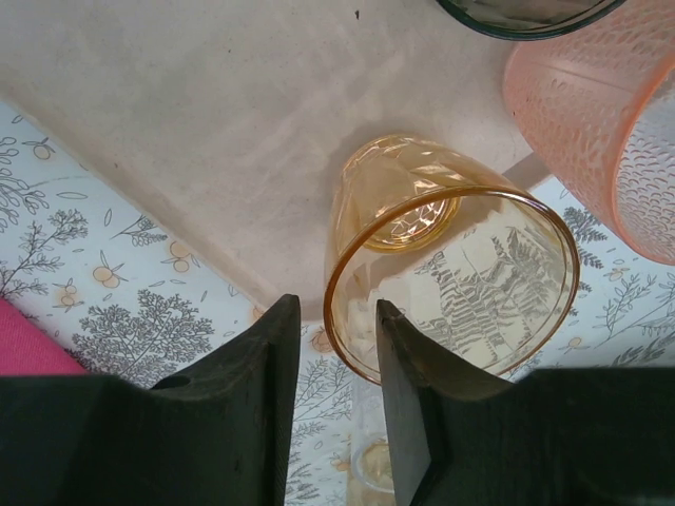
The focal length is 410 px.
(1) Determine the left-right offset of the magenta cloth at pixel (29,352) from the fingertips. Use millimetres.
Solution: Probably 177mm to the left.
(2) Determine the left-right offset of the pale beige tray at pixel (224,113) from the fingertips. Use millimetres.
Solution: Probably 51mm to the left.
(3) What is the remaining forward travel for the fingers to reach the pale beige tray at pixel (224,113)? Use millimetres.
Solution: 84mm or so.
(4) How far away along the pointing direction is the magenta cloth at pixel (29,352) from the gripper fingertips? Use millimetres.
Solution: It's 24mm.
